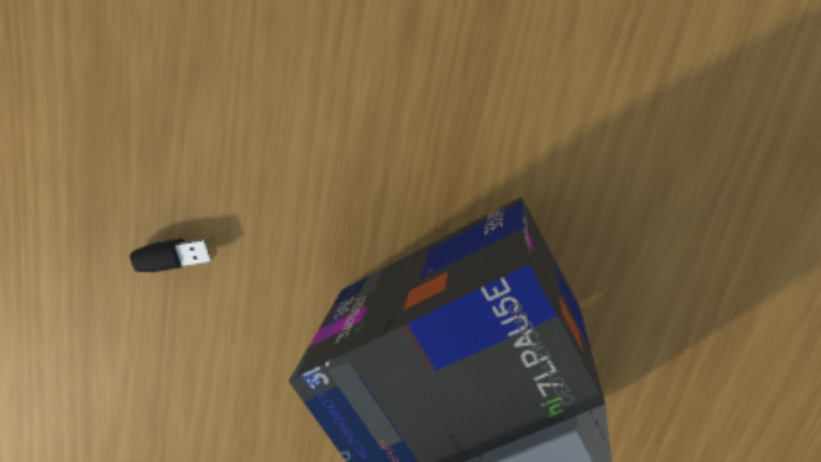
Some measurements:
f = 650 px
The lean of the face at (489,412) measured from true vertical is 90 degrees.
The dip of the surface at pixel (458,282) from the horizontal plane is 90 degrees.
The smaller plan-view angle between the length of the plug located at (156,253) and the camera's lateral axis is 12 degrees.
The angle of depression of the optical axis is 71 degrees.
